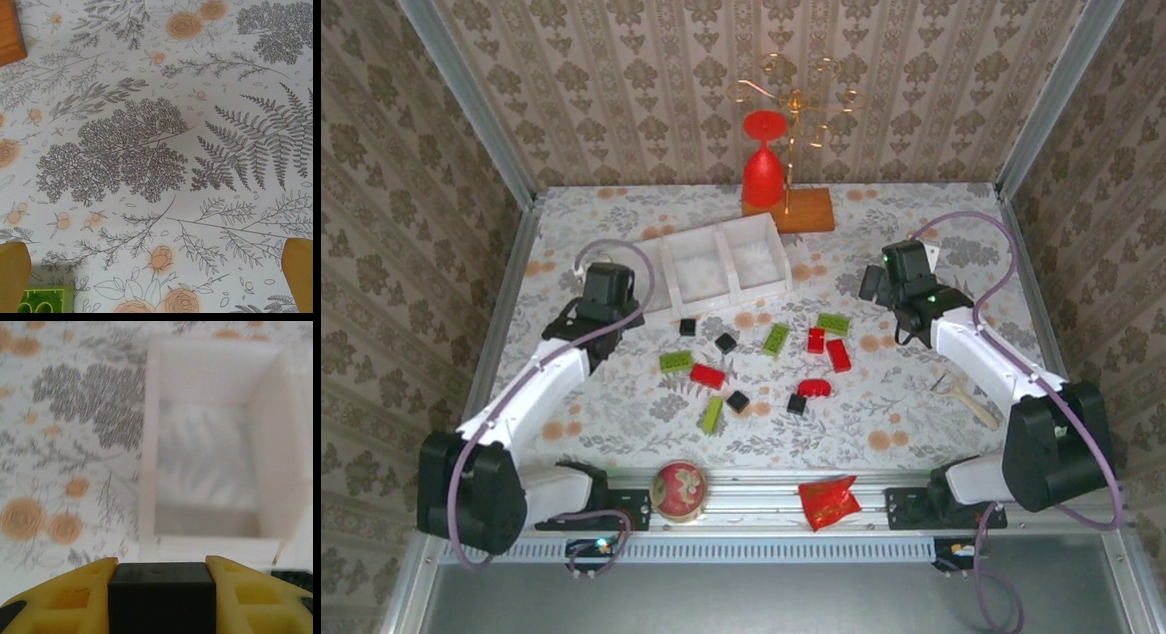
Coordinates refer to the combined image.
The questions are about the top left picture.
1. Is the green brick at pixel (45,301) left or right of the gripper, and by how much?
Just about 3.2 in left.
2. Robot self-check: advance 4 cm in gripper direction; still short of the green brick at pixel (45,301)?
Yep.
